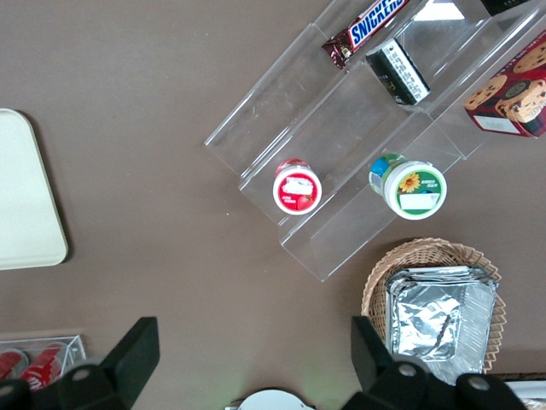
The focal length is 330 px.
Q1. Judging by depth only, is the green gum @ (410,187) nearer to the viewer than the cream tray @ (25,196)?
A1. yep

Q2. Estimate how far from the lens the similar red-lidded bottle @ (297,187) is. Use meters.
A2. Roughly 0.370m from the viewpoint.

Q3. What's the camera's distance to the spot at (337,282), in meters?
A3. Around 0.596m.

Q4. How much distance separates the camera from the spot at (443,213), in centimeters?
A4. It's 55.9cm away.

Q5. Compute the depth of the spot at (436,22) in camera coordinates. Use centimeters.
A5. Close to 46.8cm.

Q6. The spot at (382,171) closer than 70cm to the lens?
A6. yep

